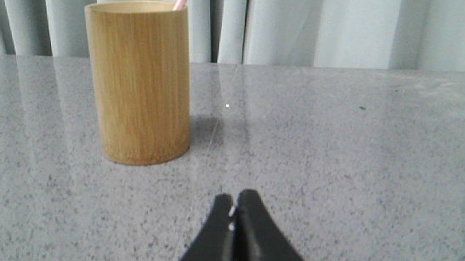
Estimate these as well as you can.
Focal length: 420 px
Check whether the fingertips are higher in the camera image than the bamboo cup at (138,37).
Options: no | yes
no
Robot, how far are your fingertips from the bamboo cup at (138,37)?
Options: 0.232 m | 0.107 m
0.232 m
